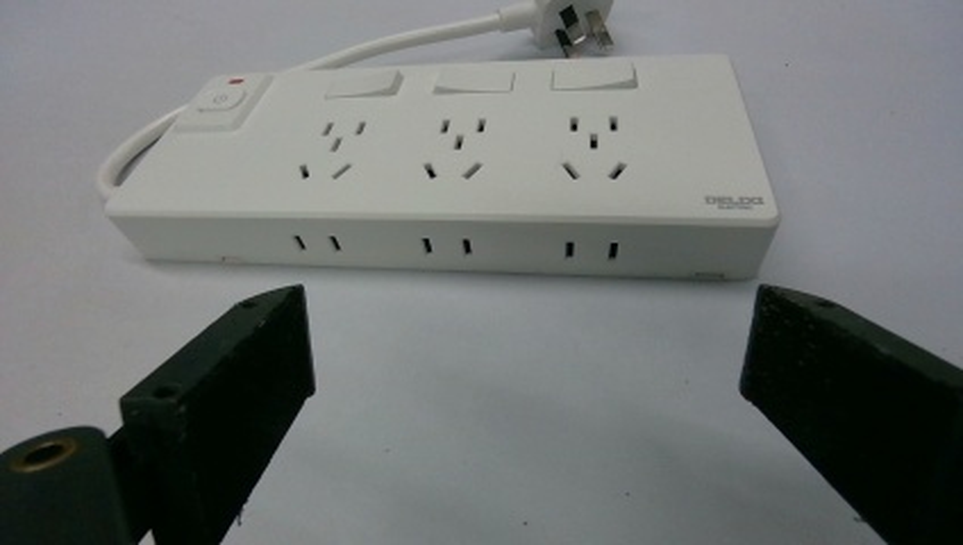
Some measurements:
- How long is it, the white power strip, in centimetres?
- 21.0 centimeters
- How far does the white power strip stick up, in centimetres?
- 2.7 centimeters
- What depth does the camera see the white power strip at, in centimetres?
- 14.7 centimeters
